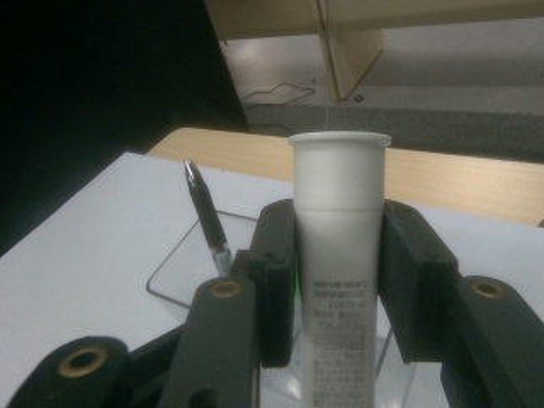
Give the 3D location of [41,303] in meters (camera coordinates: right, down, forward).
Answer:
(-0.224, 0.097, 0.378)

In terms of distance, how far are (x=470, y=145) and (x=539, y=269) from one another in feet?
4.122

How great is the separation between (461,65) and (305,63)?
904mm

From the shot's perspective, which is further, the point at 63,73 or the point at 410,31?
the point at 410,31

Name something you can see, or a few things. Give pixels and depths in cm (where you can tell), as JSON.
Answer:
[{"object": "white tube", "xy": [339, 174], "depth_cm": 7.8}, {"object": "black pen", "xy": [206, 215], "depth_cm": 22.4}, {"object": "clear plastic organizer", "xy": [191, 276]}]

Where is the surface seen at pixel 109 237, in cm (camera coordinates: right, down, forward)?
(-17.8, 3.7, 42.4)

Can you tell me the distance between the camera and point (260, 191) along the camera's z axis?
0.400 m

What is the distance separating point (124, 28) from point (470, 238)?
114.4 cm

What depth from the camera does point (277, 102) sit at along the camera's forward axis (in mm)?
1985

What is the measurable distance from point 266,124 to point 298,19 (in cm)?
50.3

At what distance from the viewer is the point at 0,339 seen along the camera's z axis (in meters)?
0.361

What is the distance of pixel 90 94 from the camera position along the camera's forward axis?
1045 mm

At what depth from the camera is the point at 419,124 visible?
1502 millimetres

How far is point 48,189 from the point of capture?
969mm

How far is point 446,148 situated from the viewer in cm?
135.7

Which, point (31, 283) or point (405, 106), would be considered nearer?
point (31, 283)

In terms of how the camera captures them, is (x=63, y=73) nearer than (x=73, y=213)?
No

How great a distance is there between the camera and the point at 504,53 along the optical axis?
66.96 inches
